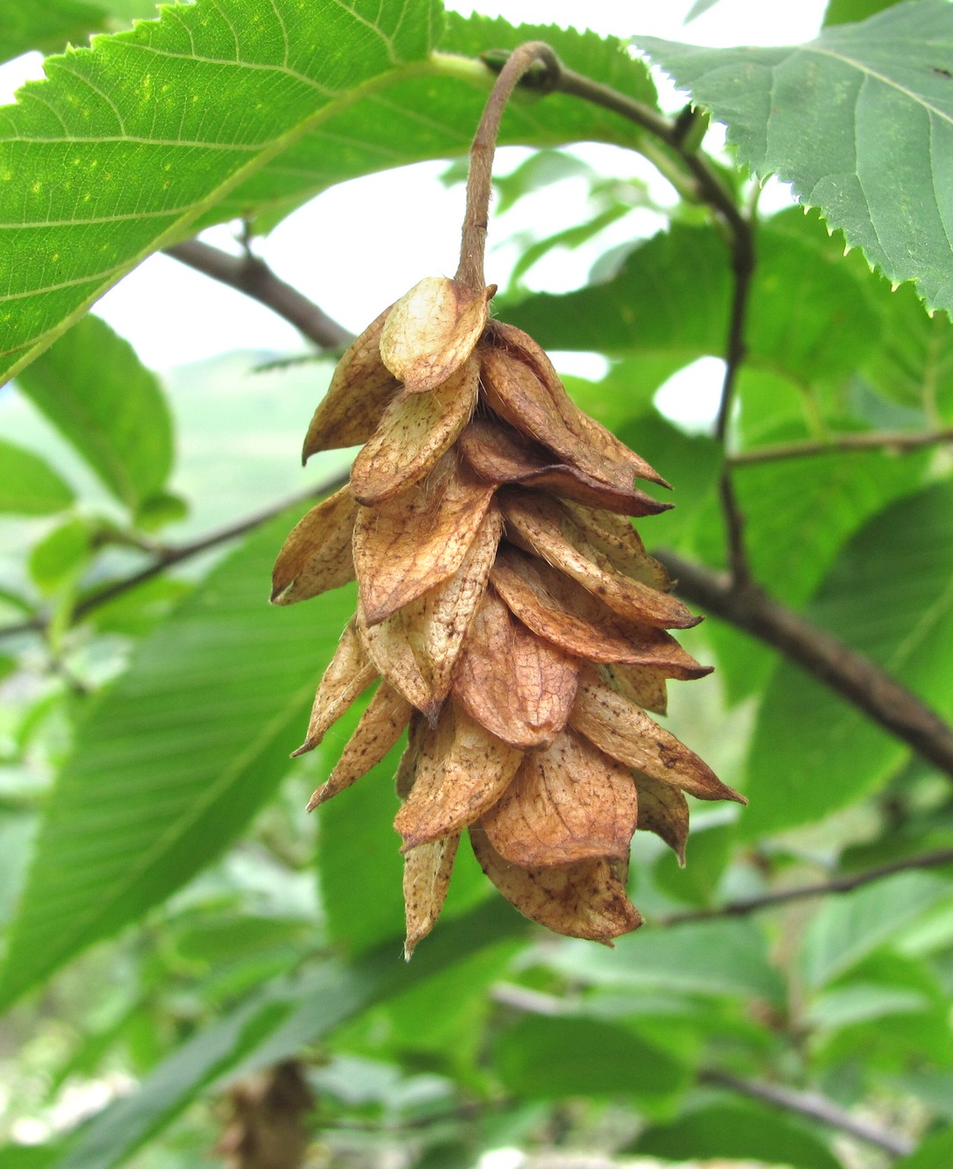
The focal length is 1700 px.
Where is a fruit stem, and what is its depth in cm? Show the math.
Position in the image: (486, 155)
Edges: (459, 280), (528, 41)
Apparent size = √((528 - 459)² + (280 - 41)²) = 249 px
True size ≈ 1.6 cm
Distance = focal length × true size / apparent size = 1700 × 1.6 / 249 = 10.9 cm
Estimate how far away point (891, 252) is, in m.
0.113
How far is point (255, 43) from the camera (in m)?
0.115
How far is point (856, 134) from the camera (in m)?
0.122
